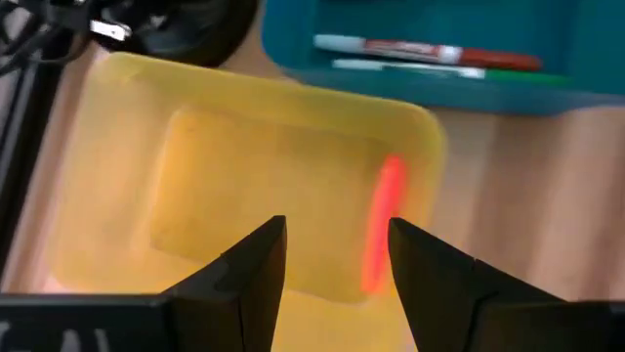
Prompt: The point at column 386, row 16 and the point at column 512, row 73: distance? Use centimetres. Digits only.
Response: 8.7

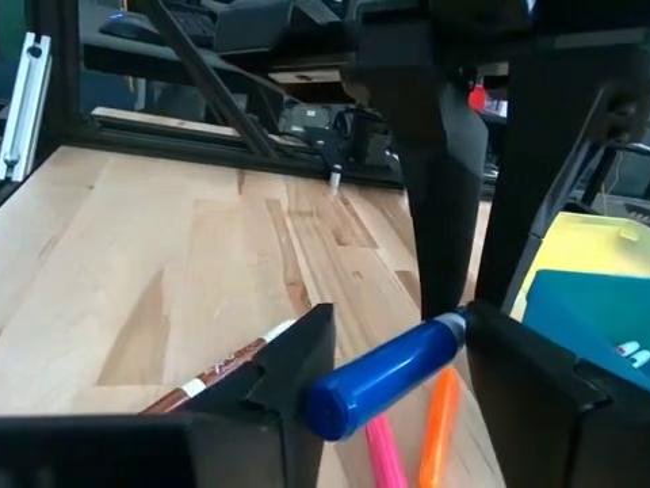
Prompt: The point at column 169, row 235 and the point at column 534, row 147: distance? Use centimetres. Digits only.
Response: 32.3

